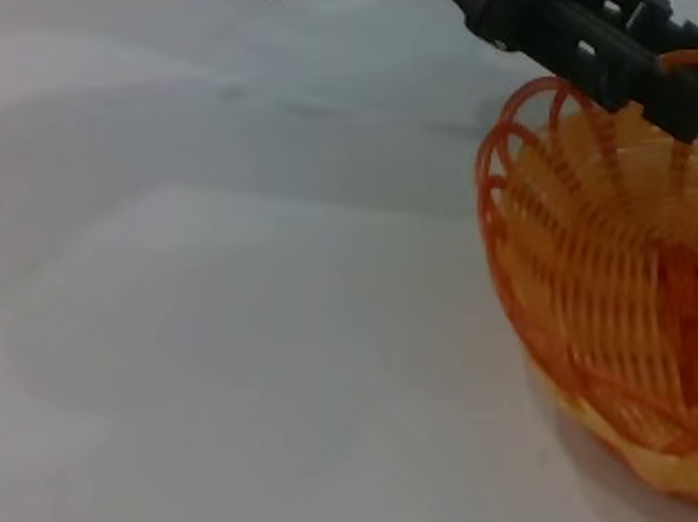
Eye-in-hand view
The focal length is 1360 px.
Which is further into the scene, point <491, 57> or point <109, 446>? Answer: Point <491, 57>.
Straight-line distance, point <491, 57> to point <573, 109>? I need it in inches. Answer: 4.1 inches.
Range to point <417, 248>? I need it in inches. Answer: 16.9 inches.
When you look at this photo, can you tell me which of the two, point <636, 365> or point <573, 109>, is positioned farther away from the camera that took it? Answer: Point <573, 109>.
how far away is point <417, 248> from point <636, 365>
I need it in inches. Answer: 3.7 inches.
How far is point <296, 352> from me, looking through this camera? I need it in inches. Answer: 15.4 inches.
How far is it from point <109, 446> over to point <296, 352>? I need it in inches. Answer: 2.3 inches.
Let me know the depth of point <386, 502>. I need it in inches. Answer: 13.4 inches.
